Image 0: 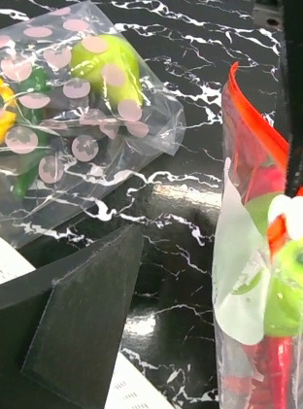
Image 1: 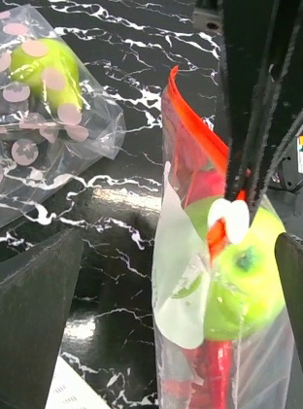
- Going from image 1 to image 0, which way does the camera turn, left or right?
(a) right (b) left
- (b) left
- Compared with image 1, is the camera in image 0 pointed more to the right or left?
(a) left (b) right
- (a) left
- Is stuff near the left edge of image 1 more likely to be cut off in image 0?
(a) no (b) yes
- (a) no
